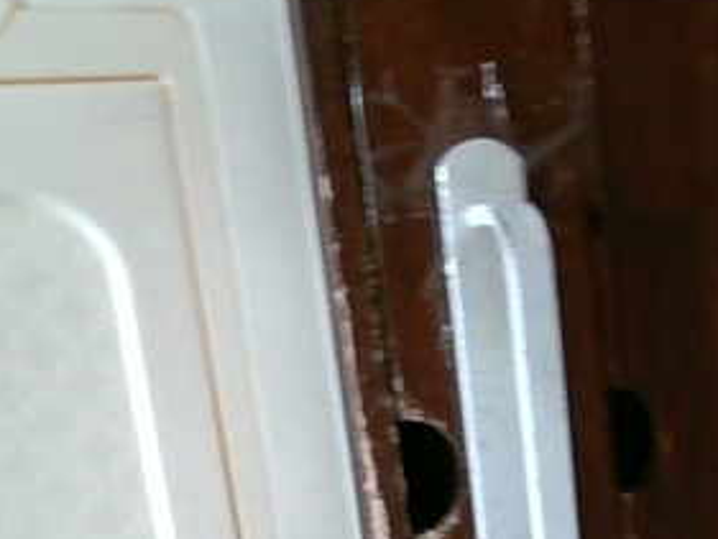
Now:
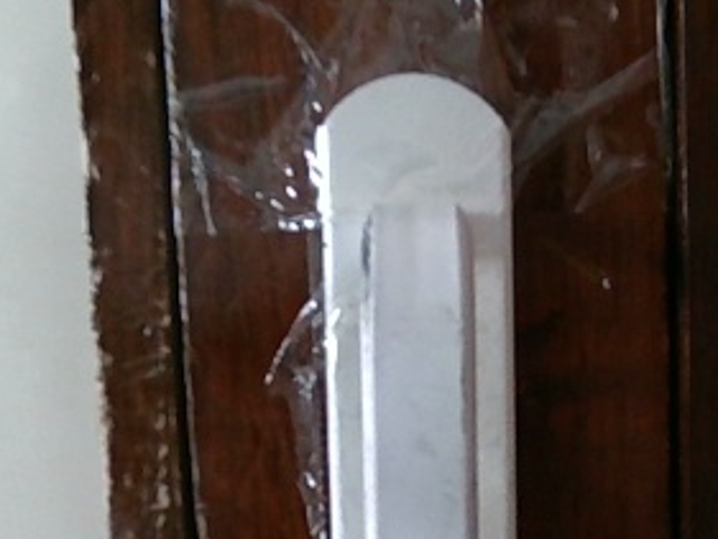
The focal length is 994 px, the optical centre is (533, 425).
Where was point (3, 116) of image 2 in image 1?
[260, 166]
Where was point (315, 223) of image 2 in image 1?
[435, 213]
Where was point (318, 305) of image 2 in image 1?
[440, 253]
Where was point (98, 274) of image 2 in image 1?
[339, 246]
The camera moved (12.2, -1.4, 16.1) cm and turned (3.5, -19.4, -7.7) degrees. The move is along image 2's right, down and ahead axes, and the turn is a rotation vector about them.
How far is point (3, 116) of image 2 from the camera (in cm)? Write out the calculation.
In image 1: (260, 166)
Lens distortion: small
Corrected for the turn = (260, 166) rotated by (-3.5, 19.4, 7.7) degrees = (635, 226)
Parallax in x = 635 - 3 = 632 px
Pixels from centre = 635 - 533 = 102 px
Depth = (focal length * move right - pixels from centre * move ahead) / parallax = (994 * 12.2 - 102 * 16.1) / 632 = (12126.8 - 1642.2) / 632 = 10484.6 / 632 = 16.6 cm
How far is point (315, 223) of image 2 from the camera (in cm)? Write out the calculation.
In image 1: (435, 213)
Lens distortion: small
Corrected for the turn = (435, 213) rotated by (-3.5, 19.4, 7.7) degrees = (801, 283)
Parallax in x = 801 - 315 = 486 px
Pixels from centre = 801 - 533 = 268 px
Depth = (focal length * move right - pixels from centre * move ahead) / parallax = (994 * 12.2 - 268 * 16.1) / 486 = (12126.8 - 4314.8) / 486 = 7812 / 486 = 16.1 cm
